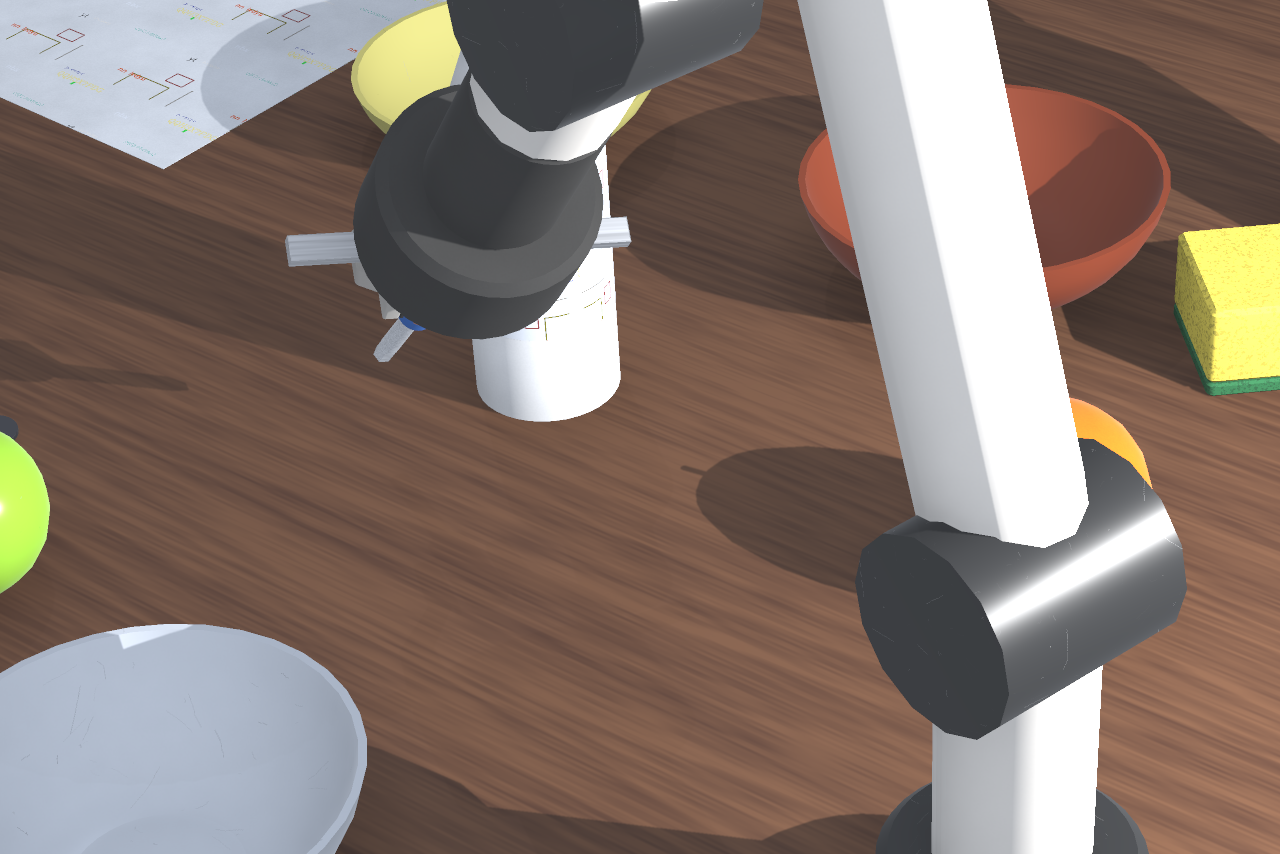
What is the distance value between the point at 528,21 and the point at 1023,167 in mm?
489

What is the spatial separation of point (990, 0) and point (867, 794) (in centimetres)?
58.0

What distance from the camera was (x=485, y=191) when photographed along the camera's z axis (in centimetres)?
101.3

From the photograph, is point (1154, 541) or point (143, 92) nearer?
point (1154, 541)

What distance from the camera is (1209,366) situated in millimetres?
1222

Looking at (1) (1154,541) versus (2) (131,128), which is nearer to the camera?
(1) (1154,541)

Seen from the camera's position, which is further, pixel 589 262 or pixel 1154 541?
pixel 589 262

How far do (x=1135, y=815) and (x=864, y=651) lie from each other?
0.415 ft

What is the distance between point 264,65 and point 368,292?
0.218 meters

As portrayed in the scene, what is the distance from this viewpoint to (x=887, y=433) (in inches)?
48.04

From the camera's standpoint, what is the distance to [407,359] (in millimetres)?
1280

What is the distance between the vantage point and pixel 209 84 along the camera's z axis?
1.481 meters

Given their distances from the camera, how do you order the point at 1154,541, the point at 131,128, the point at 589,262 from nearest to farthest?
1. the point at 1154,541
2. the point at 589,262
3. the point at 131,128

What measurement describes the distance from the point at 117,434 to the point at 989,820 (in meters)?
0.463

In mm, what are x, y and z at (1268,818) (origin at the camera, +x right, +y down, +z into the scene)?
(214, 133, 1030)

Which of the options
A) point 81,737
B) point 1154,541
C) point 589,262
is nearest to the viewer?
point 1154,541

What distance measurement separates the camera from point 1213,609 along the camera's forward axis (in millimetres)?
1121

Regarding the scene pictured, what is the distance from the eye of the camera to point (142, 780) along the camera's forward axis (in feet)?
3.483

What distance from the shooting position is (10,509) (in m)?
1.129

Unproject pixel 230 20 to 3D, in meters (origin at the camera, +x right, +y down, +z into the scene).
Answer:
(-0.207, -0.206, 1.534)

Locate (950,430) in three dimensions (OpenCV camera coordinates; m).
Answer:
(0.089, 0.001, 0.868)

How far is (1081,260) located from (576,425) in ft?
0.706

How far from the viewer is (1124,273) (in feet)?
4.284
